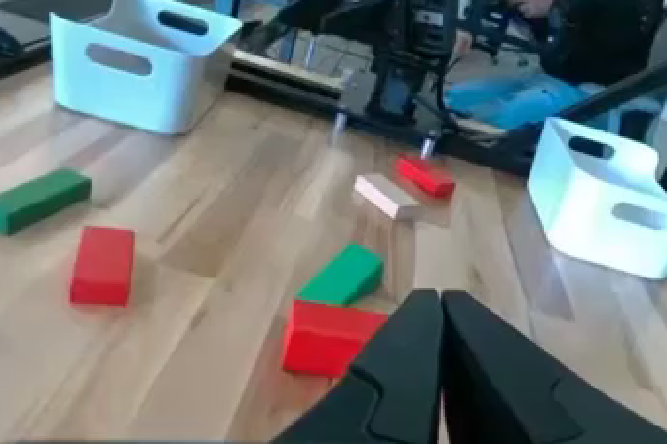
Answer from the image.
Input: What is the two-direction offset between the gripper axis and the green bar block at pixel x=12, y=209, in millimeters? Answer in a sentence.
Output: To center the green bar block at pixel x=12, y=209 on the tool axis, the gripper moves 248 mm left and 76 mm down.
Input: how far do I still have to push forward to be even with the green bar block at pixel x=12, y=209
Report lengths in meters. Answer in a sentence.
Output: The fingertips would draw even with the green bar block at pixel x=12, y=209 after a forward move of 0.27 m.
